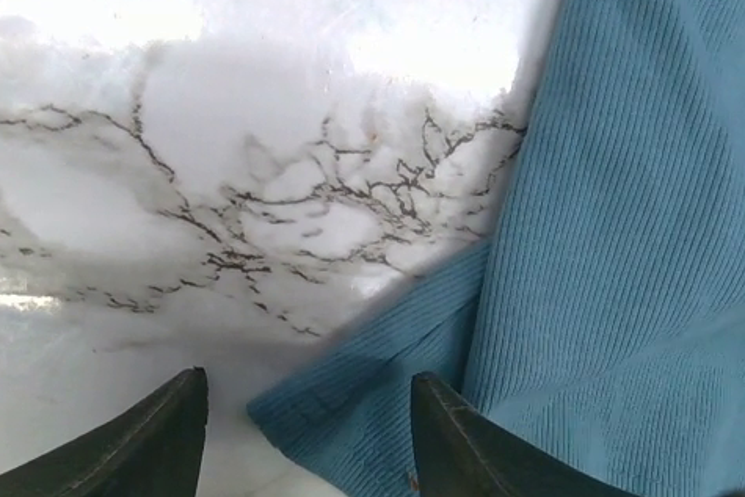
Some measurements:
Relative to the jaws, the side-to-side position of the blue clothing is 0.088 meters to the right.
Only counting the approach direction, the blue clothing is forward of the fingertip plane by 0.020 meters.
